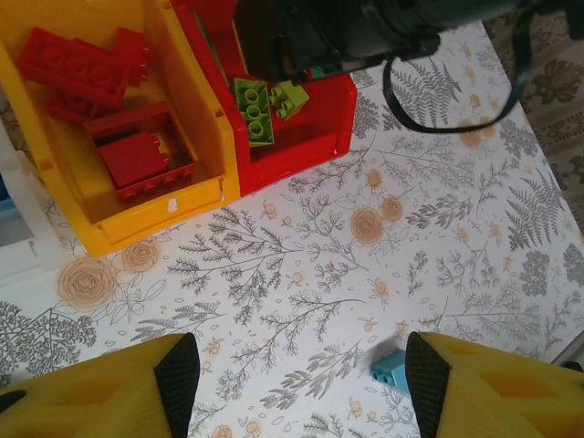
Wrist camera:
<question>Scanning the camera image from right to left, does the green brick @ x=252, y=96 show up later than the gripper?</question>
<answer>yes</answer>
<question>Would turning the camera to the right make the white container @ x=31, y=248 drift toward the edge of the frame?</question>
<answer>yes</answer>
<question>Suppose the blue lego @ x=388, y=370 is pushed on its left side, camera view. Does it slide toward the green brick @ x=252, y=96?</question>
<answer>no</answer>
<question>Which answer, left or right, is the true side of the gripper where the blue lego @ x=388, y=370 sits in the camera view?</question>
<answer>right</answer>
